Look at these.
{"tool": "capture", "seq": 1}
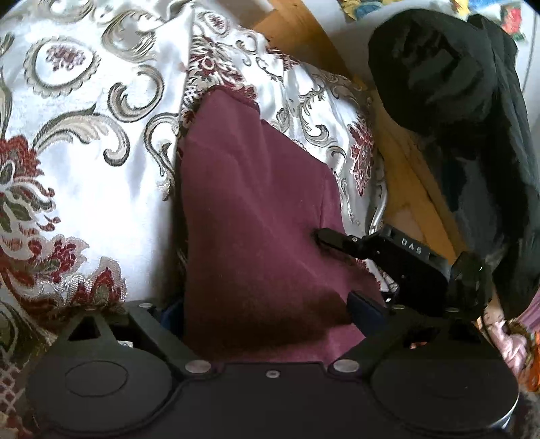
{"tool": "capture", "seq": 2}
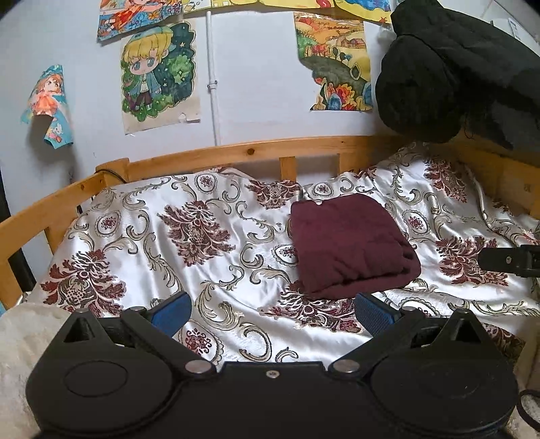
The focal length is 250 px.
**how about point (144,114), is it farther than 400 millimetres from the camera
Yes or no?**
Yes.

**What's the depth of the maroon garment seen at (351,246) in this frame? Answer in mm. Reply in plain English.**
In camera coordinates, the maroon garment seen at (351,246) has a depth of 386 millimetres.

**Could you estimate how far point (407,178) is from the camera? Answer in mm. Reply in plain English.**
The range from the camera to point (407,178) is 620 millimetres.

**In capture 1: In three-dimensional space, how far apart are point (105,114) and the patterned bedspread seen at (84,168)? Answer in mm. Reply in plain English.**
Point (105,114) and the patterned bedspread seen at (84,168) sit about 49 millimetres from each other.

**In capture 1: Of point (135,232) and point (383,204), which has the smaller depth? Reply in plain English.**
Of point (135,232) and point (383,204), nearest the camera position is point (135,232).

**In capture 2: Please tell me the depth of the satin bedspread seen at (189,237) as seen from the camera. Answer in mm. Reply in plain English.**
By my estimate, the satin bedspread seen at (189,237) is 491 millimetres from the camera.

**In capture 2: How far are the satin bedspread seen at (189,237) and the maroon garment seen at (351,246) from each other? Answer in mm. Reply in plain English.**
The real-world distance between the satin bedspread seen at (189,237) and the maroon garment seen at (351,246) is approximately 309 millimetres.

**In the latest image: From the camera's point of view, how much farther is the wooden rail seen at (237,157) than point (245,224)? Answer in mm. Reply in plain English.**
Behind point (245,224), at a greater camera distance, sits the wooden rail seen at (237,157), by 109 millimetres.

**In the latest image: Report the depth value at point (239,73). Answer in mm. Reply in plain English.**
Point (239,73) is at a depth of 667 millimetres.

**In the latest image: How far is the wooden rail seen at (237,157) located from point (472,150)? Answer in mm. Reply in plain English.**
The wooden rail seen at (237,157) and point (472,150) are 723 millimetres apart.

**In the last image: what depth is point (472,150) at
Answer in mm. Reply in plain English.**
The distance between the lens and point (472,150) is 556 millimetres.

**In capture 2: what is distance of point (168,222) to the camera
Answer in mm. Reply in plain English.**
Point (168,222) has a depth from the camera of 476 millimetres.

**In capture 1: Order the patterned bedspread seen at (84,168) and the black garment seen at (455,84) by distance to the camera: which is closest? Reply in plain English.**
Looking at the patterned bedspread seen at (84,168) and the black garment seen at (455,84), what sits nearer the lens is the patterned bedspread.

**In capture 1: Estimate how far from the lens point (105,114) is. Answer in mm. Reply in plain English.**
By my estimate, point (105,114) is 134 millimetres from the camera.

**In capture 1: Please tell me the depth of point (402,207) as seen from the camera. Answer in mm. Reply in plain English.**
In camera coordinates, point (402,207) has a depth of 538 millimetres.

